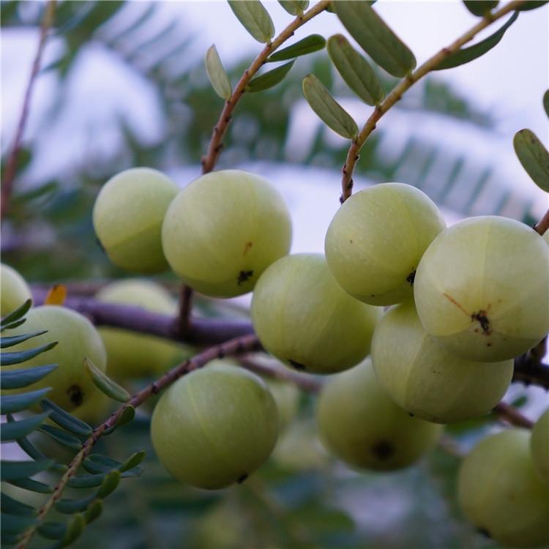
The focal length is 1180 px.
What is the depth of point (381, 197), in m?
0.213
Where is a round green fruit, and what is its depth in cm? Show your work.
Position in the image: (433, 372)
Edge pixels: (373, 337), (493, 405)
Size in pixels = √((493 - 373)² + (405 - 337)²) = 138 px
Actual size ≈ 2.5 cm
Depth = focal length · actual size / size in pixels = 1180 · 2.5 / 138 = 21.4 cm
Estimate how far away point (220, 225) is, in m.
0.236
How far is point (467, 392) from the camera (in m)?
0.214
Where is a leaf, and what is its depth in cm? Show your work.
Position in the image: (476, 48)
Edge pixels: (434, 69), (517, 16)
Size in pixels = √((517 - 434)² + (69 - 16)²) = 98 px
Actual size ≈ 1.7 cm
Depth = focal length · actual size / size in pixels = 1180 · 1.7 / 98 = 20.5 cm
